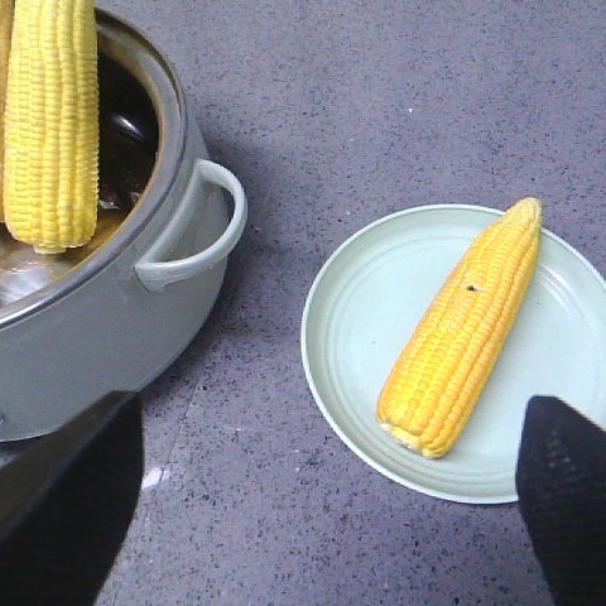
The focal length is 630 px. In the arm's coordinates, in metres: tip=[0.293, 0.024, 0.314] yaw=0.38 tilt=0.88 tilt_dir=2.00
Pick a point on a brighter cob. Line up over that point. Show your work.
Brighter cob: at (436, 381)
Spot straight below the gripper: (355, 567)
Error right in the picture ≈ 0.045 m
Error up in the picture ≈ 0.085 m
Picture right, in the arm's axes = (cos(yaw), sin(yaw)) = (cos(0.38), sin(0.38)) = (0.929, 0.371)
Picture up, in the arm's axes = (-sin(yaw), cos(yaw)) = (-0.371, 0.929)
Move = error right × picture right + error up × picture up = 0.045 × (0.929, 0.371) + 0.085 × (-0.371, 0.929) = (0.010, 0.096) m
New position = tip + move = (0.293, 0.024) + (0.010, 0.096) = (0.303, 0.120) m
Distance to move = √(0.010² + 0.096²) = 0.097 m
Already lined up (within 0.02 m)? 0.097 ≥ 0.02, so no
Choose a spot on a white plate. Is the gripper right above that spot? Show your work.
White plate: at (568, 350)
Spot straight below the gripper: (355, 567)
Error right in the picture ≈ 0.133 m
Error up in the picture ≈ 0.122 m
Picture right, in the arm's axes = (cos(yaw), sin(yaw)) = (cos(0.38), sin(0.38)) = (0.929, 0.371)
Picture up, in the arm's axes = (-sin(yaw), cos(yaw)) = (-0.371, 0.929)
Move = error right × picture right + error up × picture up = 0.133 × (0.929, 0.371) + 0.122 × (-0.371, 0.929) = (0.078, 0.163) m
New position = tip + move = (0.293, 0.024) + (0.078, 0.163) = (0.371, 0.187) m
Distance to move = √(0.078² + 0.163²) = 0.181 m
Lined up (within 0.02 m)? 0.181 ≥ 0.02, so no
